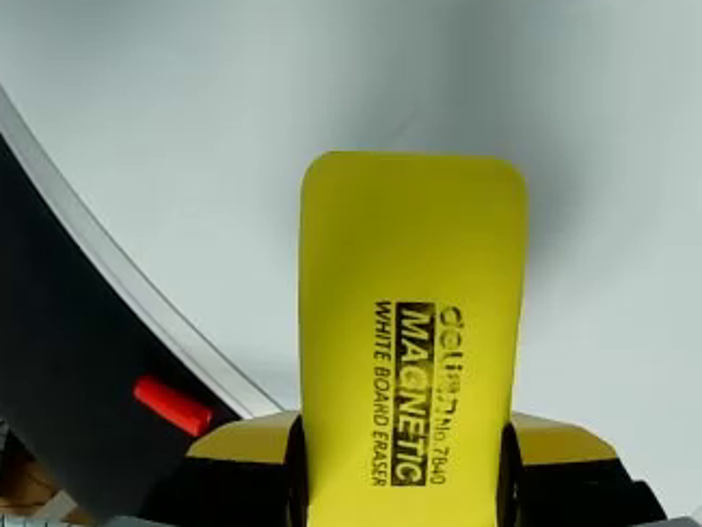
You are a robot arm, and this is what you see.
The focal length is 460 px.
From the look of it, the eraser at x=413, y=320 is 9 centimetres from the camera.
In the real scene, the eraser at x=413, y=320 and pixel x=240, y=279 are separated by 12 centimetres, point to point.
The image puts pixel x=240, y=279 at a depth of 19 centimetres.
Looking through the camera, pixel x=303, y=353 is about 9 centimetres away.
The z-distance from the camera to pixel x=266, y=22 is 17 centimetres.
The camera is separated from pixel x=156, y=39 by 18 centimetres.
